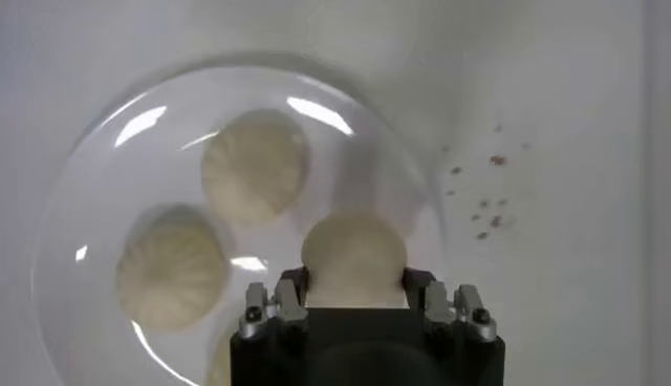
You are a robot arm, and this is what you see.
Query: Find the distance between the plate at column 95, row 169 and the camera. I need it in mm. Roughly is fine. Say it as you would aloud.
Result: two hundred ninety-seven millimetres
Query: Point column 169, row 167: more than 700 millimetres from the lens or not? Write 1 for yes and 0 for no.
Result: 0
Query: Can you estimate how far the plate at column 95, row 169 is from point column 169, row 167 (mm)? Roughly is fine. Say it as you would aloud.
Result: fifty-nine millimetres
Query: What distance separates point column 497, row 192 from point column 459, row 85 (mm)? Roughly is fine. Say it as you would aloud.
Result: one hundred nineteen millimetres
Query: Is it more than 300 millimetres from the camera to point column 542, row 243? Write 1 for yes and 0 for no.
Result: 1
